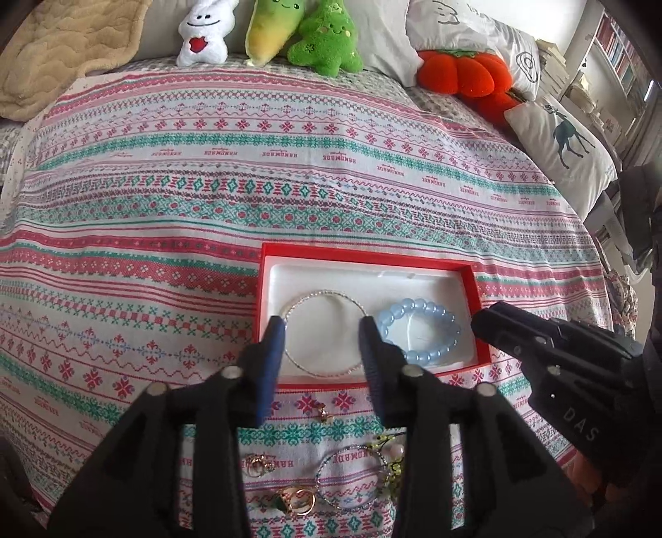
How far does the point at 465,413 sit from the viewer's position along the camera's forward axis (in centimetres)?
6.0

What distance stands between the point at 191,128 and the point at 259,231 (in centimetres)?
18.4

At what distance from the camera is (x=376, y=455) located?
15.7 centimetres

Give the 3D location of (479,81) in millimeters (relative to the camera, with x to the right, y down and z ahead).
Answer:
(439, -495, 468)

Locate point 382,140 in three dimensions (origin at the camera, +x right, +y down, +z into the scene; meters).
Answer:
(0.087, -0.169, 0.320)

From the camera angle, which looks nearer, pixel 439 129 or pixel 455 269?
pixel 455 269

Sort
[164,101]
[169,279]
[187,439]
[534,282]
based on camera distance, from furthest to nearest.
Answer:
[534,282] → [164,101] → [169,279] → [187,439]

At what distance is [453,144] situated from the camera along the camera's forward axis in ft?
1.186

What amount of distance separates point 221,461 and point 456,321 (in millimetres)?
202

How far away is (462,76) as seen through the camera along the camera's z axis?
0.483 meters

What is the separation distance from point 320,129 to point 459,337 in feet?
0.928

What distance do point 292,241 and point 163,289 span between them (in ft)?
0.394

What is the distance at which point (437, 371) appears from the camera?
0.156 m

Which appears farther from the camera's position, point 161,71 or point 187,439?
point 161,71

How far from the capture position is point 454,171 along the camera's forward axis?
1.102 feet

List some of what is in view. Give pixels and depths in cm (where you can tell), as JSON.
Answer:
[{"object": "silver bangle", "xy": [325, 298]}, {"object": "red box", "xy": [261, 317], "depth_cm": 15.4}, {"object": "bed", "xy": [166, 199], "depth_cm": 20.1}]

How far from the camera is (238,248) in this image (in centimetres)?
21.3

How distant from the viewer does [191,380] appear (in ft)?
0.489
